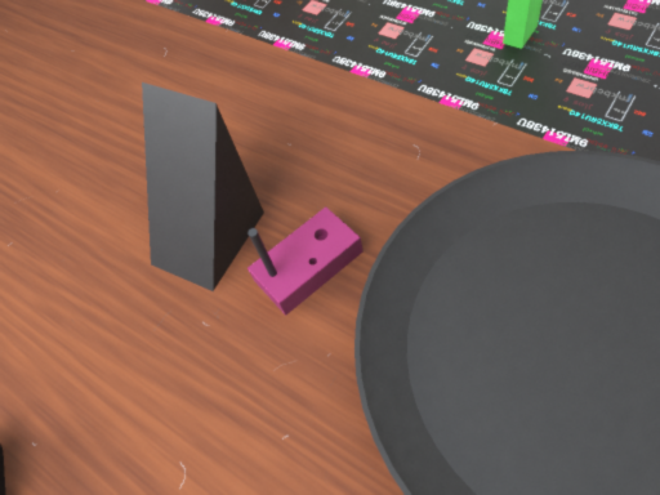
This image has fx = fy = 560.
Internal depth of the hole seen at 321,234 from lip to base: 0.8 cm
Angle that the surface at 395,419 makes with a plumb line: 59°
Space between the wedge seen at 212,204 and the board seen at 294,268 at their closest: 2.2 cm
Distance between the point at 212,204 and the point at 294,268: 6.3 cm
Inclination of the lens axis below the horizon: 57°
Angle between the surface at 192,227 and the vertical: 33°
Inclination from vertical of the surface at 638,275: 90°
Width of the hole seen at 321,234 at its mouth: 0.9 cm
